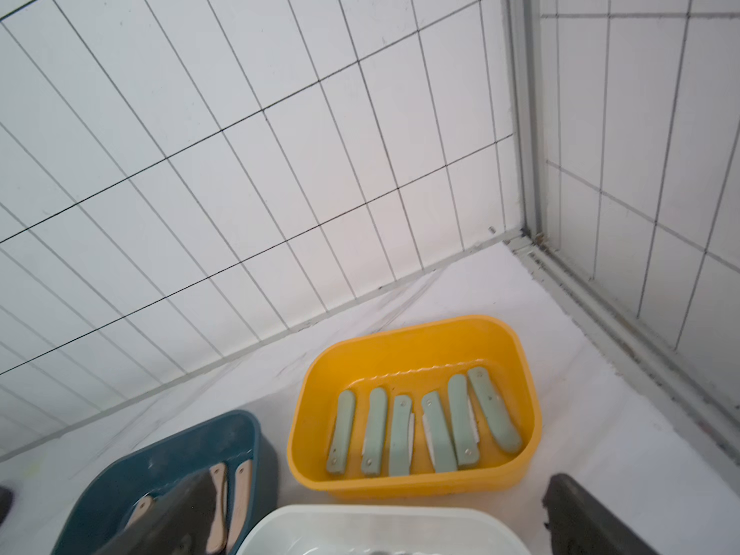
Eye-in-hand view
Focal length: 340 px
Input: Teleop check — nudging the hand 20cm forward, would it still be short of the yellow box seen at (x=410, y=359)?
Output: yes
Input: Is the target, the yellow box, left or right of where the fingers are?
Output: right
